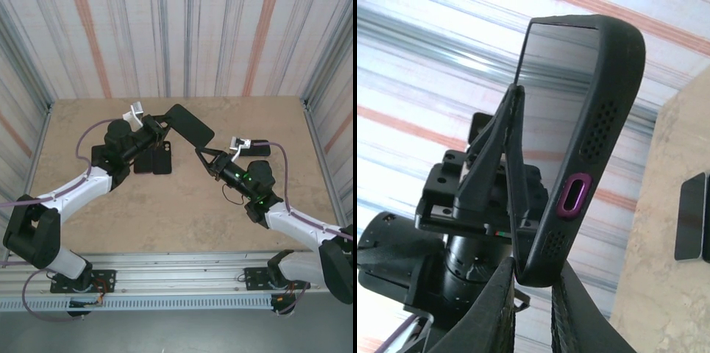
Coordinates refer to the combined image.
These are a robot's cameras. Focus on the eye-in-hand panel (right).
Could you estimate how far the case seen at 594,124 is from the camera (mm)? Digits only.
64

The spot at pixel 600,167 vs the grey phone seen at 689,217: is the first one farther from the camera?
no

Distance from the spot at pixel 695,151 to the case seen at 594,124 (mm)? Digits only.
571

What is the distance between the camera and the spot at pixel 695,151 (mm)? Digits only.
551

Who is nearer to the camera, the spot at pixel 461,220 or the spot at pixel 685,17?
spot at pixel 461,220

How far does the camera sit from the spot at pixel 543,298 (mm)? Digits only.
728

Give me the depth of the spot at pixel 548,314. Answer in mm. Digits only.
722

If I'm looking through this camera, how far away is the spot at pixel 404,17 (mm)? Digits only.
780

